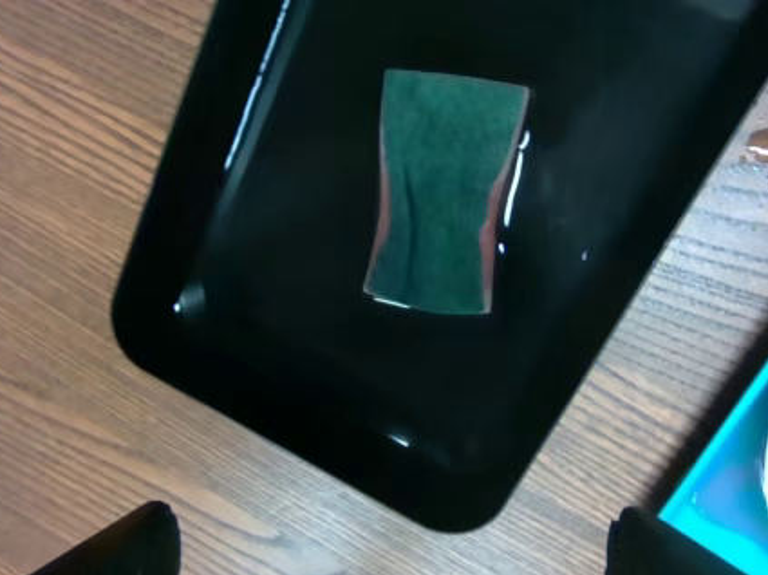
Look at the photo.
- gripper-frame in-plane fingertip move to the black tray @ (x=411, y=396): 0.8 cm to the right; 7.9 cm down
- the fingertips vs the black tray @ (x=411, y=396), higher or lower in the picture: lower
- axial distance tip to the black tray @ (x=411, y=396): 16.3 cm
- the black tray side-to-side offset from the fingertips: 0.8 cm to the right
